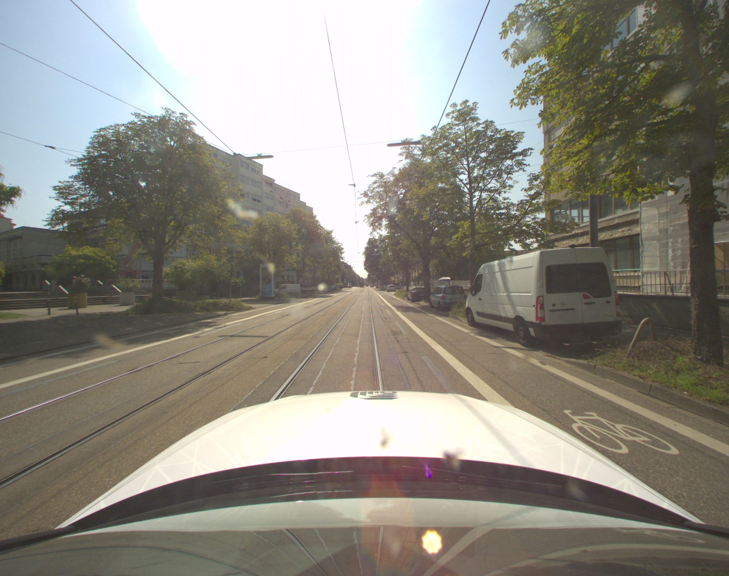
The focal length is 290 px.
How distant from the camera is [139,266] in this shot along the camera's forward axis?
3353 centimetres

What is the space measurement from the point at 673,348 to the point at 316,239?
142 feet

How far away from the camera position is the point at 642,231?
662 inches

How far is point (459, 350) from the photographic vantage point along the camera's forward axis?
681cm

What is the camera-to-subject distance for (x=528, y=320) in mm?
7161

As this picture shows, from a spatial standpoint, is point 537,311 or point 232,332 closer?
point 537,311

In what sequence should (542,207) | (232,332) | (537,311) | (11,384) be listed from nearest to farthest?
(11,384) → (537,311) → (232,332) → (542,207)

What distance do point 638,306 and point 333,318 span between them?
11.4m

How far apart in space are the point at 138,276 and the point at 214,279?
370 inches

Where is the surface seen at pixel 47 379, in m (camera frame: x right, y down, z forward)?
(-5.37, 1.52, 5.02)

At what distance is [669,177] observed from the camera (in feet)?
15.2

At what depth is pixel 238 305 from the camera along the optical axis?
18895 millimetres

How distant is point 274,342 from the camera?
794 cm

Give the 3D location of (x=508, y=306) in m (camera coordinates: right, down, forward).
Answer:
(4.15, 0.54, 8.19)

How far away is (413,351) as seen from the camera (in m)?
6.54

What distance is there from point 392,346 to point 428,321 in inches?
221

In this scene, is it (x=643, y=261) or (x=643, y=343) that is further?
(x=643, y=261)

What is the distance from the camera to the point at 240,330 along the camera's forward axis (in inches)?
397

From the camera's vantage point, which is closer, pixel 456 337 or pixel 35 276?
pixel 456 337

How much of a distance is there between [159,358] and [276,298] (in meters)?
28.3

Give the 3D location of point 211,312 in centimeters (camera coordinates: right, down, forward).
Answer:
(-910, 140, 1729)

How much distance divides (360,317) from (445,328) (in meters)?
4.33

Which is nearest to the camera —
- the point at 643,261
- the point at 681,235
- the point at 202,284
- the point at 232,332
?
the point at 232,332
